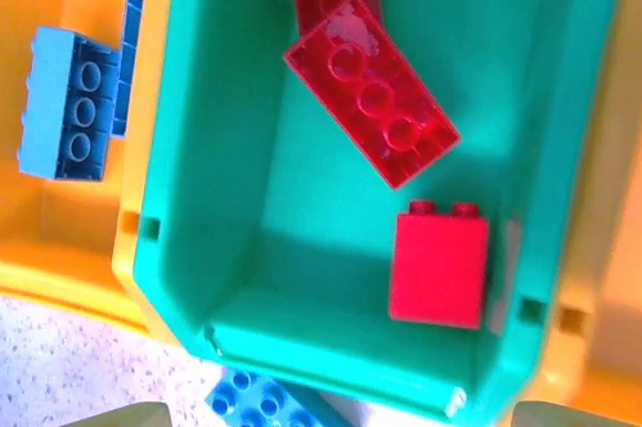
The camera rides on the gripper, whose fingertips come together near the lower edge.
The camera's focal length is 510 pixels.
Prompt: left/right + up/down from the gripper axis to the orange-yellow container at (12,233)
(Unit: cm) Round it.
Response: Left 16 centimetres, down 3 centimetres

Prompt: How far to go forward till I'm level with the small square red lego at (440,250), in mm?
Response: 89 millimetres

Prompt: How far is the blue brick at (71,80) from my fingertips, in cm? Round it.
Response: 20 centimetres

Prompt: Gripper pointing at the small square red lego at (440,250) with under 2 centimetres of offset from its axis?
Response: Nope

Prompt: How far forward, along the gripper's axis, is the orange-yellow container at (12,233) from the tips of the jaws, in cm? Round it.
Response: 15 centimetres

